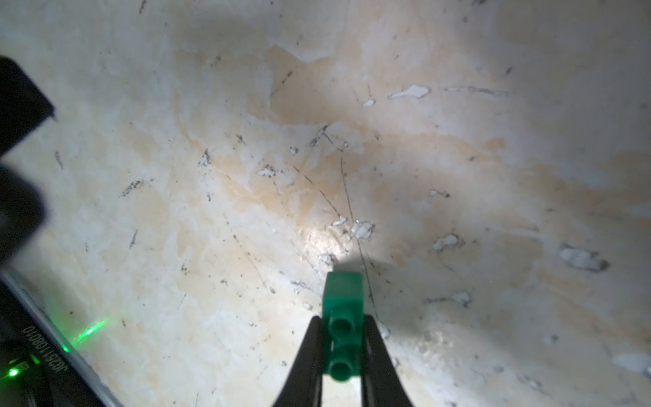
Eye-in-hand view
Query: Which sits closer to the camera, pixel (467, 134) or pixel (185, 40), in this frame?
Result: pixel (467, 134)
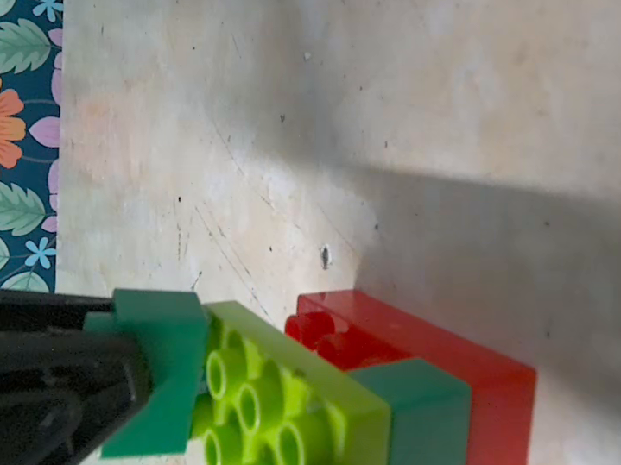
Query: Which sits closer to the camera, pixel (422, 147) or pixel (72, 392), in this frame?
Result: pixel (72, 392)
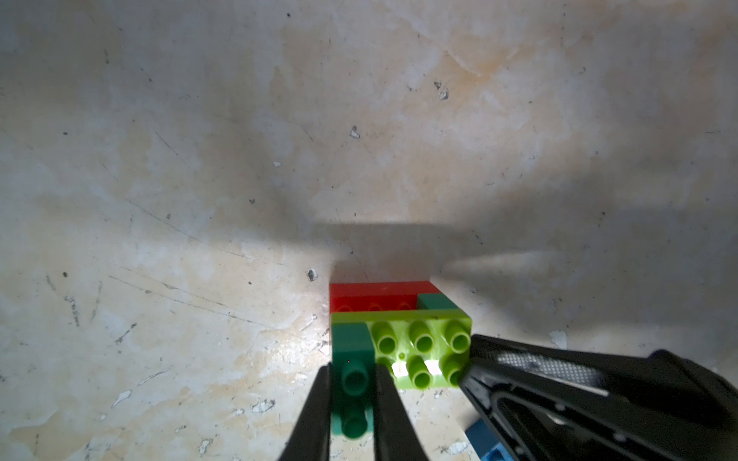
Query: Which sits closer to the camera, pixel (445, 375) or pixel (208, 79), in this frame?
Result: pixel (445, 375)
